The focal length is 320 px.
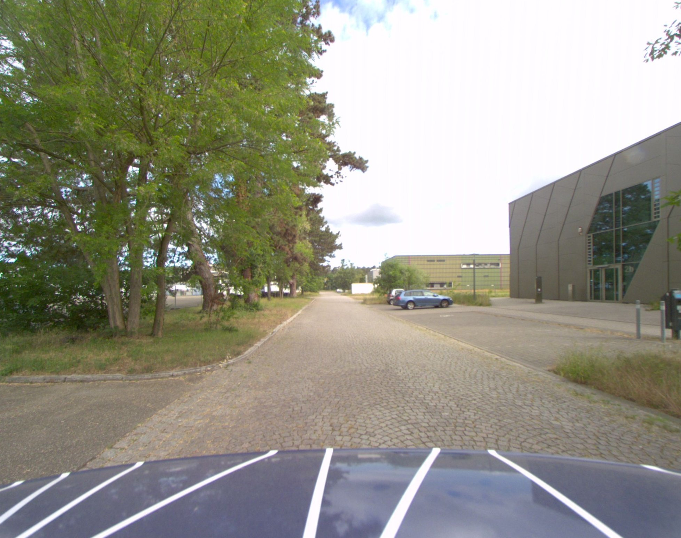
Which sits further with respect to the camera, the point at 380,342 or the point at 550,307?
the point at 550,307

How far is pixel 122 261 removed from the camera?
490 cm

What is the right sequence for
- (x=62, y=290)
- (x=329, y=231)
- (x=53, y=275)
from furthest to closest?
1. (x=329, y=231)
2. (x=53, y=275)
3. (x=62, y=290)

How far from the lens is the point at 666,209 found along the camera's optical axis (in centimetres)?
428

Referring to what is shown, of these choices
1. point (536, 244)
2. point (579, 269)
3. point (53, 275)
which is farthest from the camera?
point (536, 244)

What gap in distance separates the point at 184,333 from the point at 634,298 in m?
25.6

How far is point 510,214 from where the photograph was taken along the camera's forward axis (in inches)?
1329

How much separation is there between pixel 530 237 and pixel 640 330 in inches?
839

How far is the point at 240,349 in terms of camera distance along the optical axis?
818 cm

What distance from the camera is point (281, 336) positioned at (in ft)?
38.7

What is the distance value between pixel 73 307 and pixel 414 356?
31.4 feet

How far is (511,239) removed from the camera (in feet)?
109

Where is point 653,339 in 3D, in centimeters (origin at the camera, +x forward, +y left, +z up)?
(952, -921, -210)

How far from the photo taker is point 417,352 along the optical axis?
8395 mm

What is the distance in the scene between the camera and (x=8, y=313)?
791 cm

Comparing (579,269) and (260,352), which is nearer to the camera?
(260,352)

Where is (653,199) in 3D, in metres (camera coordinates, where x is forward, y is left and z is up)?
(19.36, -18.16, 4.00)

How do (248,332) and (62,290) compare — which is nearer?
(62,290)

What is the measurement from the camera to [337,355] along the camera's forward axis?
25.6ft

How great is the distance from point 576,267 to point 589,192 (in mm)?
5433

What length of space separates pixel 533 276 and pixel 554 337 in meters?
21.8

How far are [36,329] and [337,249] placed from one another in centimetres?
4106

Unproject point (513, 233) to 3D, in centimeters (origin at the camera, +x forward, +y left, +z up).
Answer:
(3328, -1765, 354)
